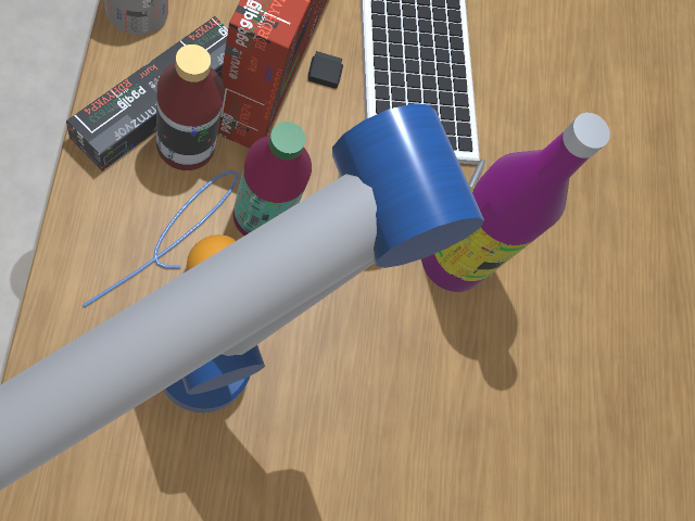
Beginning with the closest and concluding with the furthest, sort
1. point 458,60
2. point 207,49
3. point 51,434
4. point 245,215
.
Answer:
point 51,434 < point 245,215 < point 207,49 < point 458,60

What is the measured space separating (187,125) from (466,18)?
40.4 cm

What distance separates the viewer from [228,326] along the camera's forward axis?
1.470ft

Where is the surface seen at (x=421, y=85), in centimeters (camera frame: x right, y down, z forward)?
(8.6, -20.2, 93.5)

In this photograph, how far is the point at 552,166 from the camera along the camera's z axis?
646mm

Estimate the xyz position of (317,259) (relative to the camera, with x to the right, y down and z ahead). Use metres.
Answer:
(-0.017, 0.000, 0.449)

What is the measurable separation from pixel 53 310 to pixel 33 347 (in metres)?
0.039

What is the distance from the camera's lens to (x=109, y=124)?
807 mm

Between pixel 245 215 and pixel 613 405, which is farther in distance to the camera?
pixel 613 405

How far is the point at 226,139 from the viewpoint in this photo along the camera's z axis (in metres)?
0.873

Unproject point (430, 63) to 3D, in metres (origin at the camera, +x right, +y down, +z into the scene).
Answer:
(0.097, -0.229, 0.944)

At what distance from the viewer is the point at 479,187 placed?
727 mm

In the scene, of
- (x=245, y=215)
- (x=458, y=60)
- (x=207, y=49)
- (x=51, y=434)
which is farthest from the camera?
(x=458, y=60)

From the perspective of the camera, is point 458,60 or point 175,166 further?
point 458,60

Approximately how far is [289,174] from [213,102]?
0.105m

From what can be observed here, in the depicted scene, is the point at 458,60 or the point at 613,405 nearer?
the point at 613,405

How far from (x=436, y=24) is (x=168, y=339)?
25.42 inches

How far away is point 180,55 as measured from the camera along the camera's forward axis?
707 mm

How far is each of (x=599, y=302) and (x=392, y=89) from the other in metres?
0.335

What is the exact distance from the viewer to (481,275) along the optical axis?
0.821 metres

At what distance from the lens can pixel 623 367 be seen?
892mm

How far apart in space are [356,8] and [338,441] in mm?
508

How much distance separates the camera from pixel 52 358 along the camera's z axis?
451mm
